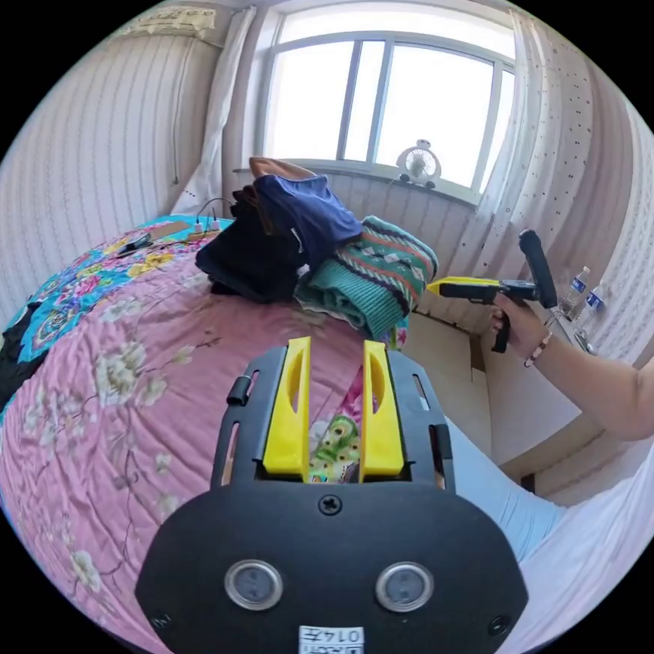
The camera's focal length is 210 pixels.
- Compute the norm of the vector from the point at (322, 154) to the point at (337, 334). Measure in mm.
- around 1777 mm
- What's the distance to the point at (337, 334) from the camera position? Measure in mm.
- around 483 mm
- Please compute the straight-line distance between the point at (216, 257) and the point at (457, 213). Measure in mm.
- around 1443 mm
- how far away is the point at (416, 191) from the point at (205, 240)
Measure in mm.
- around 1340 mm
- Compare the depth of the point at (205, 240) and the point at (322, 154). Which is farther?
- the point at (322, 154)
- The point at (216, 257) nearer to the lens than the point at (457, 213)?
- yes
